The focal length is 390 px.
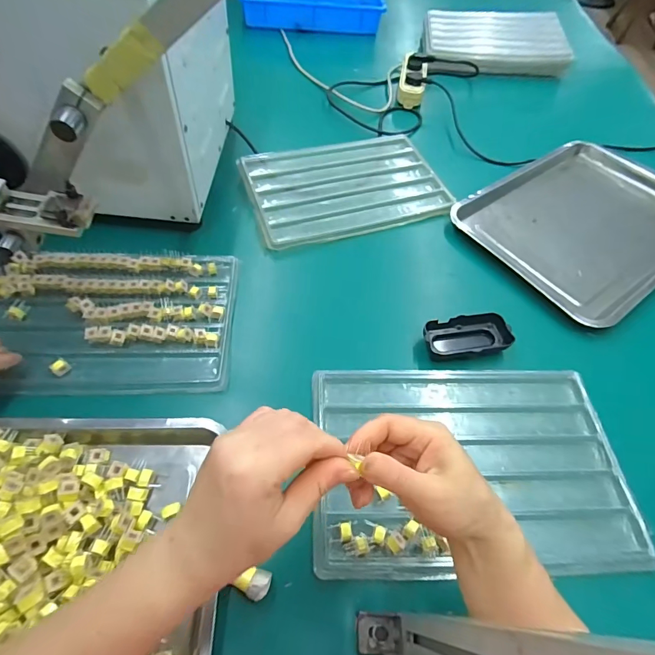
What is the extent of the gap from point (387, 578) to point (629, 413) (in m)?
0.384

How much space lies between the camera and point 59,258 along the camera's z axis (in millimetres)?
516

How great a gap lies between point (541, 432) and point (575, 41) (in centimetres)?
107.8

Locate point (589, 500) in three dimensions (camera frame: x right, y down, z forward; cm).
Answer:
(27.1, 17.9, 40.7)

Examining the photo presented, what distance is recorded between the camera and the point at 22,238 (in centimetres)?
39.4

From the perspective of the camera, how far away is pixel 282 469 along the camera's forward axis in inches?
8.40

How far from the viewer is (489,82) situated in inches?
35.54

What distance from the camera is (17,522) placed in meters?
0.319

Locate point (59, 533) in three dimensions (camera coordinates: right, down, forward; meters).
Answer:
(-0.233, 0.179, 0.343)

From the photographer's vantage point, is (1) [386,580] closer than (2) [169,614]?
No

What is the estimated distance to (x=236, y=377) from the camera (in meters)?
0.576

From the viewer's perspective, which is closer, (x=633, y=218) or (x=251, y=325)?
(x=251, y=325)

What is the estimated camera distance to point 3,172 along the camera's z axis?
49.4 centimetres

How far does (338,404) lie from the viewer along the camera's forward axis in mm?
450

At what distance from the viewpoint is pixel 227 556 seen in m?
0.206

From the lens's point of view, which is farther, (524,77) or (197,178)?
(524,77)

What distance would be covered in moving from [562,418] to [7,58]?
0.731m

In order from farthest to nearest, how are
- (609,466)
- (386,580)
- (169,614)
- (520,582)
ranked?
1. (609,466)
2. (386,580)
3. (520,582)
4. (169,614)

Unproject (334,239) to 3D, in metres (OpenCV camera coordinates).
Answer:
(0.011, -0.136, 0.610)

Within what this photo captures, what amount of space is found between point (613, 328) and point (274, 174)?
558mm

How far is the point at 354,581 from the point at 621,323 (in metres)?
0.476

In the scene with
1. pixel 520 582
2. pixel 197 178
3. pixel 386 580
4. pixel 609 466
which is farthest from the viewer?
pixel 197 178

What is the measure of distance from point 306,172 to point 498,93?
1.796 ft
